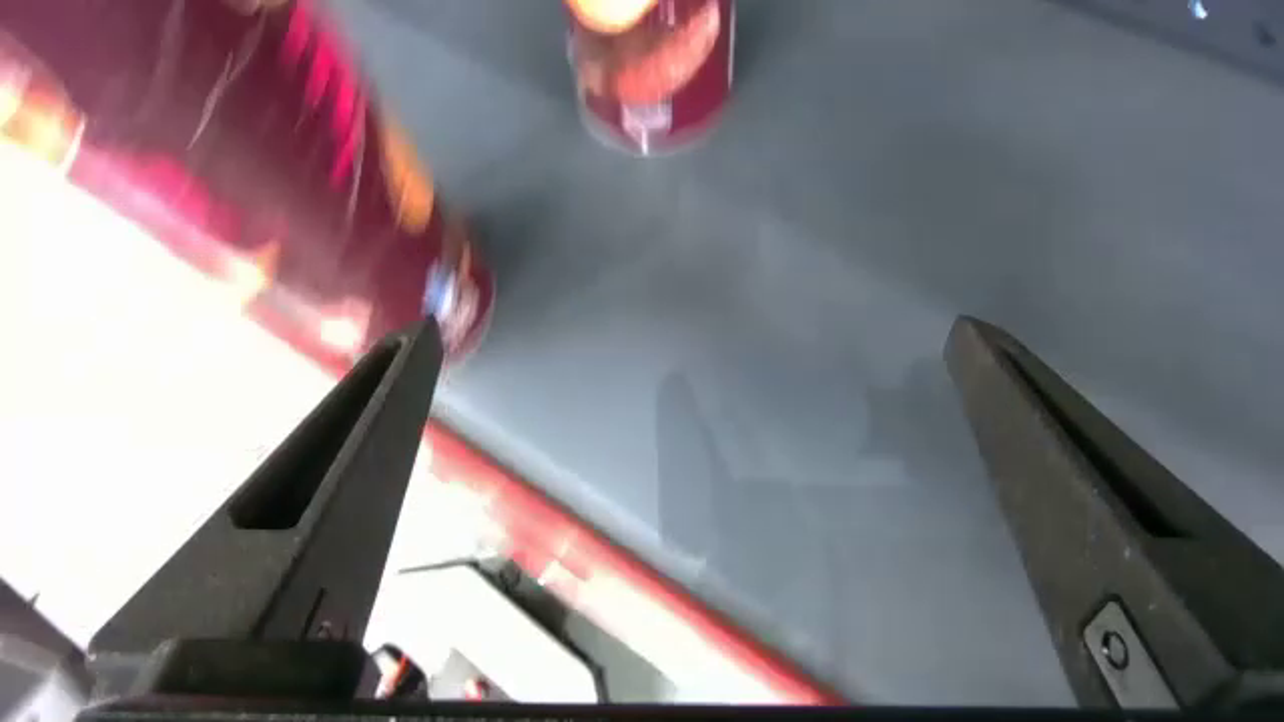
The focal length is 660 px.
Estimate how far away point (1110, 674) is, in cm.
7.9
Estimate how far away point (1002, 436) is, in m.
0.10
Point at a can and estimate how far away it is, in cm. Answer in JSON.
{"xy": [653, 47], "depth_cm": 22.9}
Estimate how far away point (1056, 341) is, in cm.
23.9
